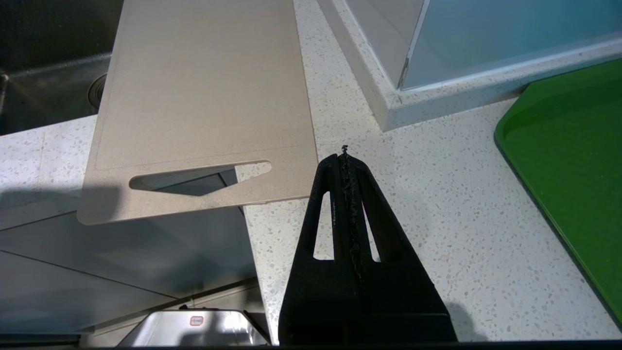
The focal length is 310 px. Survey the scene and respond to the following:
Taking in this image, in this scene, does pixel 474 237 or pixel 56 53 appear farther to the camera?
pixel 56 53

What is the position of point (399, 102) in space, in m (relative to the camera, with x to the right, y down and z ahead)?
(0.091, -0.076, 0.321)

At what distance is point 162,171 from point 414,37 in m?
0.286

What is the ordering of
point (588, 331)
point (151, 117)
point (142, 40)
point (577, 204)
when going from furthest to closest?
point (142, 40)
point (151, 117)
point (577, 204)
point (588, 331)

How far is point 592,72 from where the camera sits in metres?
0.356

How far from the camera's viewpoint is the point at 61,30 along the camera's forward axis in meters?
0.675

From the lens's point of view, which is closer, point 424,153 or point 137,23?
point 424,153

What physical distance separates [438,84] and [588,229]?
0.664 feet

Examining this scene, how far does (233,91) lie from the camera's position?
0.386 metres

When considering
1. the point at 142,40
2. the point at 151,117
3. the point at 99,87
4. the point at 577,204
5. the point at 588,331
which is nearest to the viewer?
the point at 588,331

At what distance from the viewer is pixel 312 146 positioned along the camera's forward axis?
0.349 m

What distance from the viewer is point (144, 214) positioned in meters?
0.322

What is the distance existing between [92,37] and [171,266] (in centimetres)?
54.5

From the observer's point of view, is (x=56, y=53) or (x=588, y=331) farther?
(x=56, y=53)

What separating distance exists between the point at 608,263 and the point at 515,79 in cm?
20.0

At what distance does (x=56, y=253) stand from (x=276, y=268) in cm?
38.6

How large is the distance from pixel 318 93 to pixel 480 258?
252mm

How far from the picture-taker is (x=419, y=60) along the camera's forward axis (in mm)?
288

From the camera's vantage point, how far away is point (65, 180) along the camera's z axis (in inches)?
13.63

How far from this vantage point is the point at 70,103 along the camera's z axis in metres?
0.692

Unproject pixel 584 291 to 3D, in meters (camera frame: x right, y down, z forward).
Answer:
(0.246, 0.103, 0.278)

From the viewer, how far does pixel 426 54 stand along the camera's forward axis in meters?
0.284

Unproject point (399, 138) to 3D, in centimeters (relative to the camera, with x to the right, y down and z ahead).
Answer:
(9.9, -4.3, 35.4)
